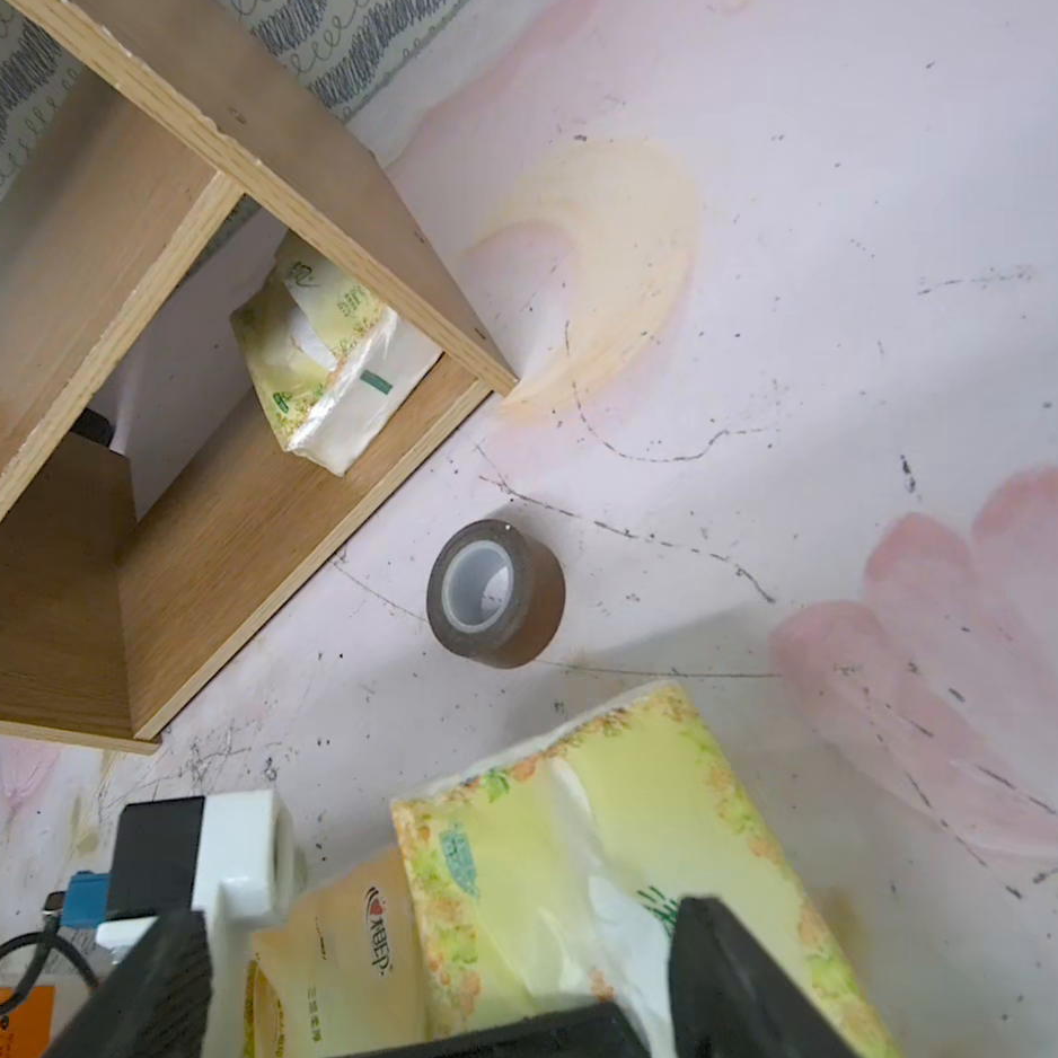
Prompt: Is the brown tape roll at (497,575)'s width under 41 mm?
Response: No

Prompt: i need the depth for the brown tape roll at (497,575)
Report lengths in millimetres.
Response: 321 mm

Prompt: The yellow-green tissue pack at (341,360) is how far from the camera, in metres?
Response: 0.373 m

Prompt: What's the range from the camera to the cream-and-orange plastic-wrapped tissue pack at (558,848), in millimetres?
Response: 207 mm

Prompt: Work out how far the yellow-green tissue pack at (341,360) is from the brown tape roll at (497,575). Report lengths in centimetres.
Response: 13.0 cm

